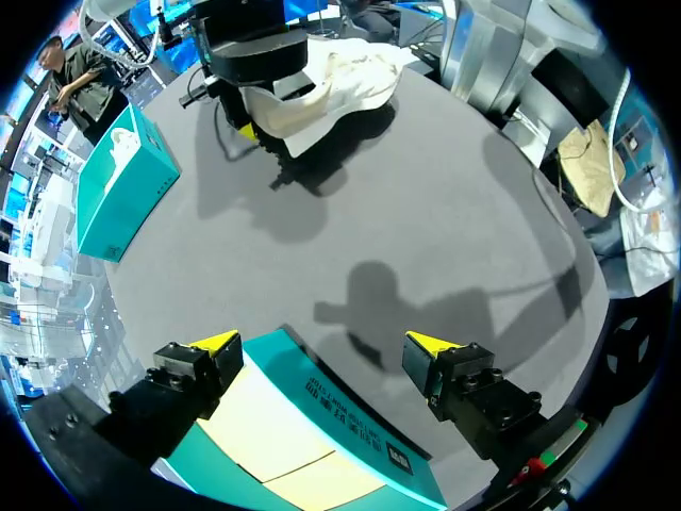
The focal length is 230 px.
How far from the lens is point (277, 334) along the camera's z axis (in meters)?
0.294

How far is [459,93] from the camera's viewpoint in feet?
1.865

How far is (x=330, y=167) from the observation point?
1.210ft

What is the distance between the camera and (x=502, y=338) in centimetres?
28.4

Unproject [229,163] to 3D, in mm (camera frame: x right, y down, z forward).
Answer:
(-211, -185, 395)

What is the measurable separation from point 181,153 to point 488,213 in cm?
68.2

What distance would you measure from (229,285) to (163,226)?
231 millimetres

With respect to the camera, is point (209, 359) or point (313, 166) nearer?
point (209, 359)

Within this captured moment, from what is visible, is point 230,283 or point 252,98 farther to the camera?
point 230,283

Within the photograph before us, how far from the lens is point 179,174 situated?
0.404 metres

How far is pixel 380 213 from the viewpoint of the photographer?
34.5 centimetres

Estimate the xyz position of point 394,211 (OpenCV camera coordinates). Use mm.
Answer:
(96, -69, 344)

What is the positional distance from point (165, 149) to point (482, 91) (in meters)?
1.019

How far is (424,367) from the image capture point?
0.284 feet

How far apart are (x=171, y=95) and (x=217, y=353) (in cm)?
94.9

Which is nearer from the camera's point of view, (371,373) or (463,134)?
(371,373)

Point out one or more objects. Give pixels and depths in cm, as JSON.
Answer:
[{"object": "shoebox", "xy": [351, 416], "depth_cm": 23.7}]

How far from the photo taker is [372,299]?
12.65 inches
